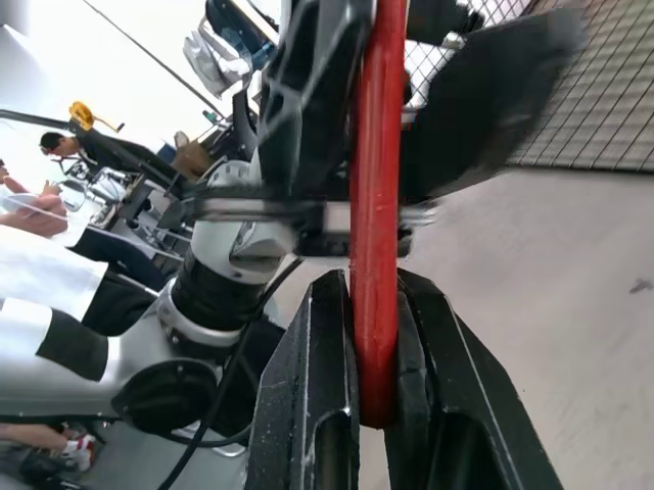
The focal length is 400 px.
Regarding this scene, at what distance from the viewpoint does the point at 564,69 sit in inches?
2.56

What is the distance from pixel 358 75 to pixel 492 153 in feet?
0.106

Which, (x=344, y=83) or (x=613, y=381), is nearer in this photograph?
(x=344, y=83)

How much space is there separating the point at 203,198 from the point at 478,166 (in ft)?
0.237

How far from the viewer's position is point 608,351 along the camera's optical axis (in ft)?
0.560

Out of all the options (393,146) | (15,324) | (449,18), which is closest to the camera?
(393,146)

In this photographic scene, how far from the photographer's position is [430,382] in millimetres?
61

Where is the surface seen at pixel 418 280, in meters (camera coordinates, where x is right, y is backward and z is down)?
(0.019, -0.084, 0.008)

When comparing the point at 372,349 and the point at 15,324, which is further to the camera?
the point at 15,324

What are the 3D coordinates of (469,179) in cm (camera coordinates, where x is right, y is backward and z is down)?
(3.3, -9.3, -1.5)

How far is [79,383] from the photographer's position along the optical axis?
0.810 feet

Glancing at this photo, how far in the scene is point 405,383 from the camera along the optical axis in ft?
0.199

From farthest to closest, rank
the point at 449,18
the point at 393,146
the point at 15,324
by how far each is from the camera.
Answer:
the point at 15,324, the point at 449,18, the point at 393,146

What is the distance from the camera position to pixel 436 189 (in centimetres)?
9.9

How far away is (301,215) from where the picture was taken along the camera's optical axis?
11.9 centimetres

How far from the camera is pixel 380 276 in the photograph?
0.064 m

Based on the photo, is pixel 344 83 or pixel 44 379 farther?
pixel 44 379

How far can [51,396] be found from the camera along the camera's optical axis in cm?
24.1

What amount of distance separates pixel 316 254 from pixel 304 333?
0.192 feet

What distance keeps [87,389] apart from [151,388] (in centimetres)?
3.8

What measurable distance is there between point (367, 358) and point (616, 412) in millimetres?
148

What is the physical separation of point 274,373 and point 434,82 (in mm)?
65

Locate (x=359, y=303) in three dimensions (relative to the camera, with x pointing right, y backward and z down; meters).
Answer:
(0.006, -0.066, 0.010)
